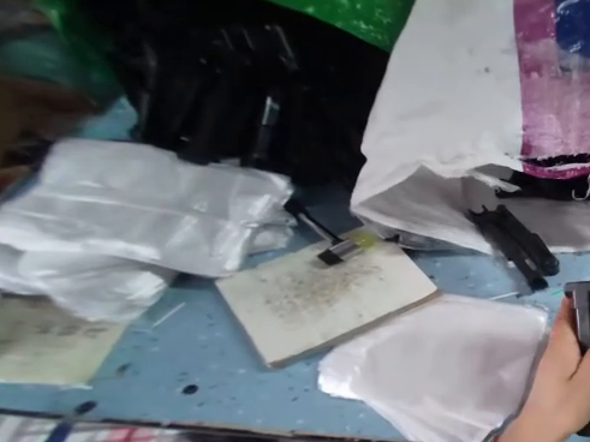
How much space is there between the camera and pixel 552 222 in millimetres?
469

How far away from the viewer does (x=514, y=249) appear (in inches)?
17.61

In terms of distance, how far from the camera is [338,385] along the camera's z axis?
455 mm

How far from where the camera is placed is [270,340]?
1.680 feet

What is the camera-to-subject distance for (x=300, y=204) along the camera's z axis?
2.048 ft

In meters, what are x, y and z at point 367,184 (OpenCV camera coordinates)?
(0.051, -0.055, 0.458)

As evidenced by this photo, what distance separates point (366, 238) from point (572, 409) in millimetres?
372

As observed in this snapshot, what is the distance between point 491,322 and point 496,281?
79mm

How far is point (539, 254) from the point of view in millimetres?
420

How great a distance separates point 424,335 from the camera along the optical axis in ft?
1.434

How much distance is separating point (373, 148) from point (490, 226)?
16.2 cm

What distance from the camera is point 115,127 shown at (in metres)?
0.822

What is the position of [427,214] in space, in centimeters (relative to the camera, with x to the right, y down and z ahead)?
(11.9, -2.4, 50.3)

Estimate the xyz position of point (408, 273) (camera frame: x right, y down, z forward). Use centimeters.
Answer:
(9.3, 7.0, 49.2)

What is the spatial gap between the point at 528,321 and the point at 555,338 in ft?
0.461

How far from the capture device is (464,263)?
0.489 metres
